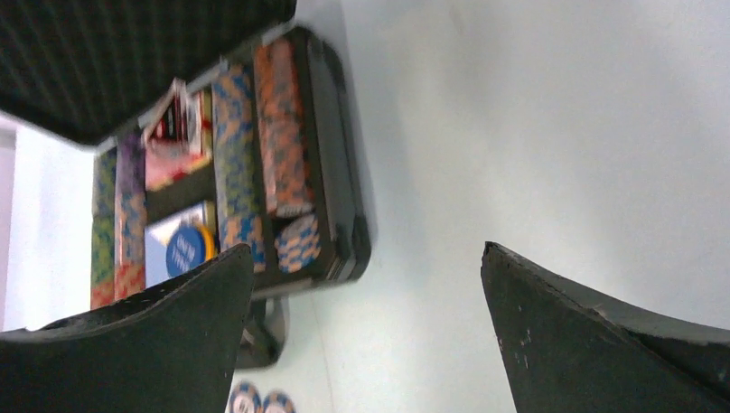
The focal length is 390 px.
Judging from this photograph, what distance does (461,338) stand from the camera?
257 mm

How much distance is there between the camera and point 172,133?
1.116 feet

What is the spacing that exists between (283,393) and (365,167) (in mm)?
203

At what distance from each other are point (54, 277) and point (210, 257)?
0.47m

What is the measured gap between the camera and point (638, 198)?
216mm

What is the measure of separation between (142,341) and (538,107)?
0.831 feet

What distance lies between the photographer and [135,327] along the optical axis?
73 millimetres

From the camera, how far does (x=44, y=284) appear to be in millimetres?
610

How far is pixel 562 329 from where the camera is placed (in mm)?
87

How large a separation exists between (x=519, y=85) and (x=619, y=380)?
232 mm

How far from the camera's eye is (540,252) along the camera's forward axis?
0.24 metres

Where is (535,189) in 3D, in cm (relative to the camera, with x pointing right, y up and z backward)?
(10.9, 1.1, -24.6)

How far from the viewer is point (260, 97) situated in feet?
0.97

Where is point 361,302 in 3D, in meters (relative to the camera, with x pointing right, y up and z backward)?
(-0.002, -0.074, -0.301)

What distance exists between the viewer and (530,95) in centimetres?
25.5

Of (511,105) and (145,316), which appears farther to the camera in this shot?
(511,105)

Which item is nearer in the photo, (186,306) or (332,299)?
(186,306)

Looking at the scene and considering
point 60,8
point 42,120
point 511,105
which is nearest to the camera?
point 511,105

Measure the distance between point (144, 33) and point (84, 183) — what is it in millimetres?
366

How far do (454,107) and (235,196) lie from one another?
0.584 ft

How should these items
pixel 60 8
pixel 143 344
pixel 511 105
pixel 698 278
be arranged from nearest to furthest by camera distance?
pixel 143 344 < pixel 698 278 < pixel 511 105 < pixel 60 8

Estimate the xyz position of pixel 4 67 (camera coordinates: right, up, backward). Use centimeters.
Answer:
(-32.5, 12.5, -34.9)

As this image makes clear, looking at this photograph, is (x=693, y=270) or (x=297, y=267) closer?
(x=693, y=270)
